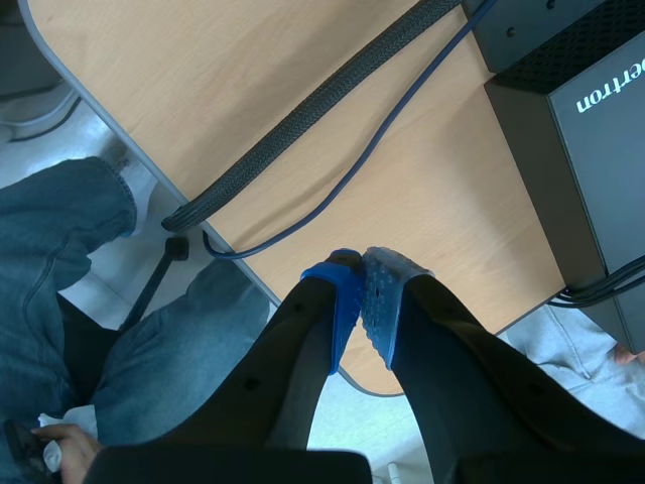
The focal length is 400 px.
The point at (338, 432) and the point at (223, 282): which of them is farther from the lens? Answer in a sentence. Between the point at (223, 282) and the point at (338, 432), the one that lies farther from the camera is the point at (338, 432).
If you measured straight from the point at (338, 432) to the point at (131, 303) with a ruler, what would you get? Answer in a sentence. Measured point to point, the point at (338, 432) and the point at (131, 303) are 35.3 inches apart.
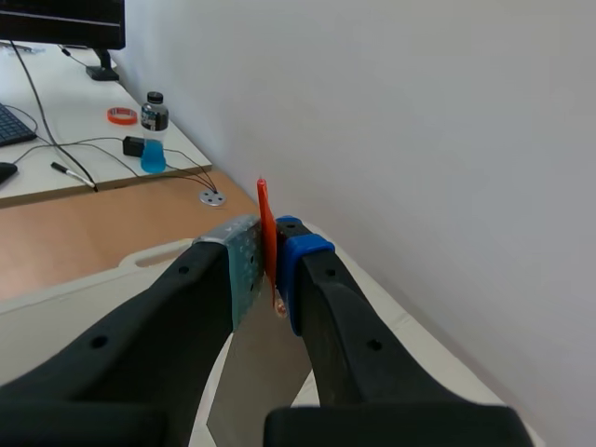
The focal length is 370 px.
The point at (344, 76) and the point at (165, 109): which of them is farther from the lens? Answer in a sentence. Between the point at (165, 109) and the point at (344, 76), the one that lies farther from the camera is the point at (165, 109).
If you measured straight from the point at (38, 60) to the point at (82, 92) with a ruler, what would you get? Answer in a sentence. Measured point to point, the point at (38, 60) and the point at (82, 92) are 11.6 inches apart.
